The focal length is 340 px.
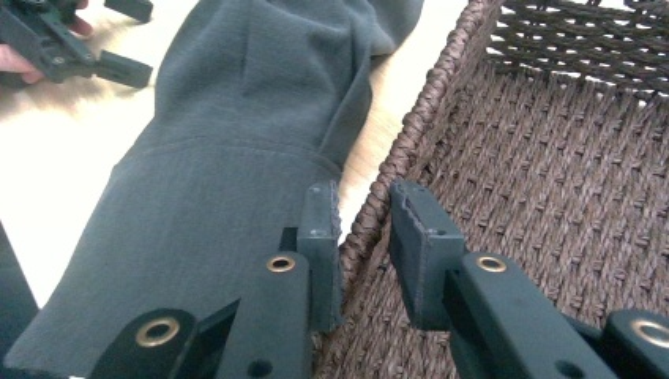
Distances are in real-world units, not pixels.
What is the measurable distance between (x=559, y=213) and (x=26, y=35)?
378 mm

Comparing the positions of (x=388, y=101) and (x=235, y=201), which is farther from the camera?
(x=388, y=101)

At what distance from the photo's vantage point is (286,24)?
0.576 feet

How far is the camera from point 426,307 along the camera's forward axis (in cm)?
7.7

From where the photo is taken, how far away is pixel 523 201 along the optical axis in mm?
197

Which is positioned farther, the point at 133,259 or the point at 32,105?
the point at 32,105

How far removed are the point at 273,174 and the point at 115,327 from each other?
0.104 m

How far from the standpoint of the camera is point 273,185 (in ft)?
0.591

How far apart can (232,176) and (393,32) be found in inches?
7.49

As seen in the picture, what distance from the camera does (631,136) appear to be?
206mm

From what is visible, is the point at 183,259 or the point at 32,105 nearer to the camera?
the point at 183,259

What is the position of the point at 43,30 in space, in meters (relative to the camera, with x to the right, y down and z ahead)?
(-0.217, -0.118, 0.255)

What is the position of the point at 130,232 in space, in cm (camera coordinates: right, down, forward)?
(-10.7, 2.3, 17.9)

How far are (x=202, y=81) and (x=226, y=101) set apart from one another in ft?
0.054

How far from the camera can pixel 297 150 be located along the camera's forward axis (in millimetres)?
184

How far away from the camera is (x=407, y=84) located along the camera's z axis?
0.283 meters

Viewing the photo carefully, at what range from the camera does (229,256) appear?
0.172 meters
